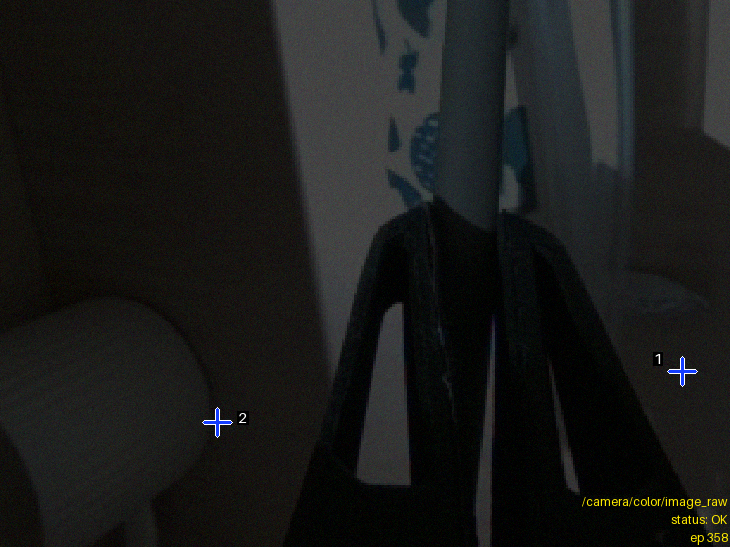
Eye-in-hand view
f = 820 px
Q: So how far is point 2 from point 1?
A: Roughly 19.9 cm.
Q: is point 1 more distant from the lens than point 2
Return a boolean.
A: False
